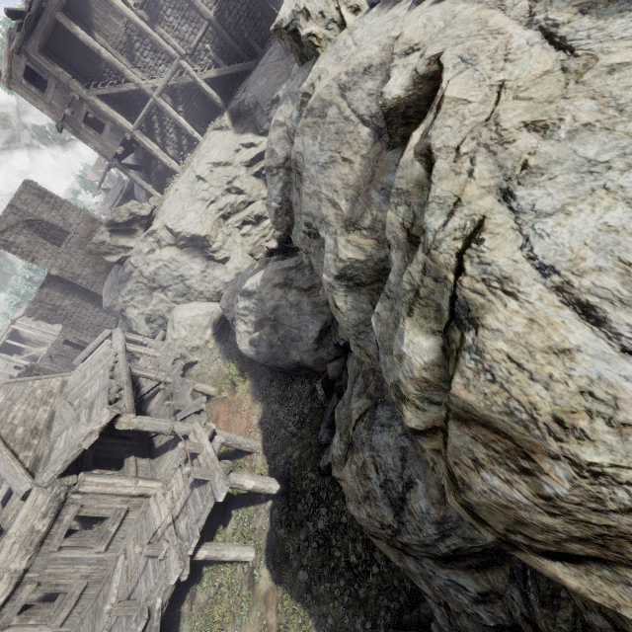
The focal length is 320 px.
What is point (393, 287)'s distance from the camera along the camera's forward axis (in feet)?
6.24

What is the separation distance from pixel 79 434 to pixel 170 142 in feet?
62.9

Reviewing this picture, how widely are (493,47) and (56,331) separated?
211ft

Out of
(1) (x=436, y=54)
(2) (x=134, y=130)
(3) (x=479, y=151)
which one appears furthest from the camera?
(2) (x=134, y=130)

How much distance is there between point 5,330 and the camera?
45.2m

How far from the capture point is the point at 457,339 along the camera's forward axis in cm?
122

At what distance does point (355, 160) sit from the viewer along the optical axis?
10.7 feet

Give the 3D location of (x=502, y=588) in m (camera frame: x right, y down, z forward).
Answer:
(2.31, 3.37, 3.92)

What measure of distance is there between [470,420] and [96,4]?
84.4 feet

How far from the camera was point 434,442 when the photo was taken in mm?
1437

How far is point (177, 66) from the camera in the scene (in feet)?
55.6

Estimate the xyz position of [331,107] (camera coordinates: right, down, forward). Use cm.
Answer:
(18, -240, 363)

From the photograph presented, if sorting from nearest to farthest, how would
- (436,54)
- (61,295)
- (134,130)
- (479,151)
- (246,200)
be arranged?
(479,151)
(436,54)
(246,200)
(134,130)
(61,295)

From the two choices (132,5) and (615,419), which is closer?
(615,419)

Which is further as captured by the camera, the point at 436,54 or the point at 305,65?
the point at 305,65

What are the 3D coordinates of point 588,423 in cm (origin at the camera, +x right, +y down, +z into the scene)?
(77, 30, 89)

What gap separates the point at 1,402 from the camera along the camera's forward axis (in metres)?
10.9

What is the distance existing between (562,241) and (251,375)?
44.2ft

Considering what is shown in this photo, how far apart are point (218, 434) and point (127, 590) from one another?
447 cm

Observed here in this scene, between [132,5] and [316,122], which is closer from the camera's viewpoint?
[316,122]

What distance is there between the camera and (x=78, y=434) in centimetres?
880

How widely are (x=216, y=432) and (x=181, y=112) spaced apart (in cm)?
1974

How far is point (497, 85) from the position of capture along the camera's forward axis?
1.54m
